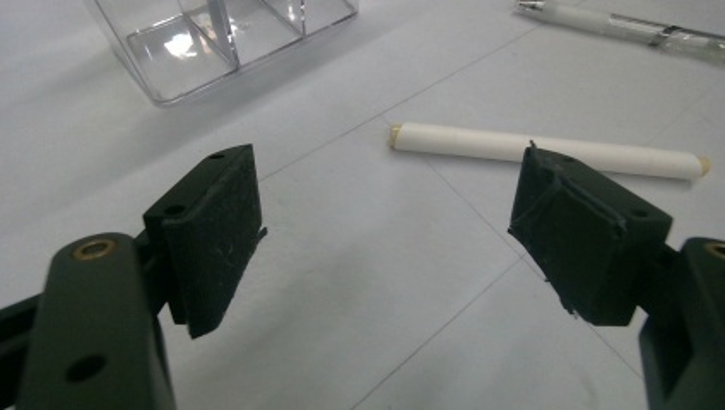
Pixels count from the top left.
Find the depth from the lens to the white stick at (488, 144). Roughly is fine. Roughly 17cm from the viewpoint.
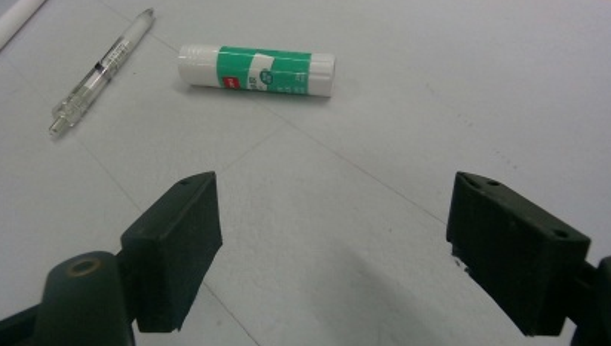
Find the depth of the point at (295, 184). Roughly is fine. Roughly 17cm from the viewpoint.
